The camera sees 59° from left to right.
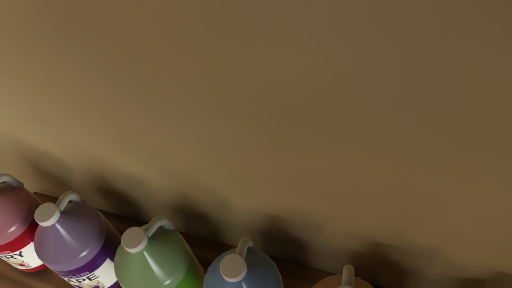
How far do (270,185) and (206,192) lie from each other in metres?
0.163

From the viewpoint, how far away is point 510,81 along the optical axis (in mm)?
425

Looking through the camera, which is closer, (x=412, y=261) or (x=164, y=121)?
(x=164, y=121)

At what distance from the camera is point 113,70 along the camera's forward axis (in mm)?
627

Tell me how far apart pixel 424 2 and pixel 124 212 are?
3.031ft

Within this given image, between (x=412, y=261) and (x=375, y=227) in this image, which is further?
(x=412, y=261)

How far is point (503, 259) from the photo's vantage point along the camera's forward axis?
2.295 feet

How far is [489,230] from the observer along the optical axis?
645mm

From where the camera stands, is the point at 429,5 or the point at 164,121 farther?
the point at 164,121

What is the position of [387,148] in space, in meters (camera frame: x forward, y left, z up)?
(0.569, -0.166, -0.006)

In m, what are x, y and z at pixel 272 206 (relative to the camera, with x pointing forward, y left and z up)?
(0.816, -0.030, -0.114)

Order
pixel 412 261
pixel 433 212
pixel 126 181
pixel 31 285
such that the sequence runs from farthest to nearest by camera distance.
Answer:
pixel 31 285 → pixel 126 181 → pixel 412 261 → pixel 433 212

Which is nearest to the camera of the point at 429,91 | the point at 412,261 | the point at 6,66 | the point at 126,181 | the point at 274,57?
the point at 429,91

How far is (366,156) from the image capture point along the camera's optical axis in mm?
597

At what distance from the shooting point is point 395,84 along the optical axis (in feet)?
1.560

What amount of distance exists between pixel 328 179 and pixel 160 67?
0.294 m

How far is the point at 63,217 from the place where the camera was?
34.34 inches

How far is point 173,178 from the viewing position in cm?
85.9

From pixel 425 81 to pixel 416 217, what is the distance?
0.293 m

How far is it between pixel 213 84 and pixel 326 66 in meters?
0.160

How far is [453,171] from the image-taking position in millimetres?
563

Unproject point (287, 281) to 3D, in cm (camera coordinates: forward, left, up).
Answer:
(99.2, -7.0, -30.3)

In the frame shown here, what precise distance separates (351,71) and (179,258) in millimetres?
528
